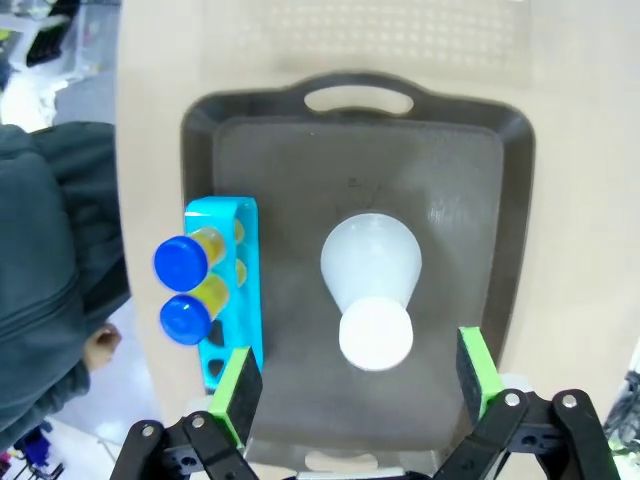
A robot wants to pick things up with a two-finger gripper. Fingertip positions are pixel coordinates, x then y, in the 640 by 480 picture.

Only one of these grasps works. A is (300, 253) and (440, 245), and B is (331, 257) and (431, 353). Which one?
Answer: B

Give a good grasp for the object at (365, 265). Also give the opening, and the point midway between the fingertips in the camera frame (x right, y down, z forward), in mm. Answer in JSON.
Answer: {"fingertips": [[320, 301], [424, 290]], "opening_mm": 59, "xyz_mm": [27, 28, 199]}

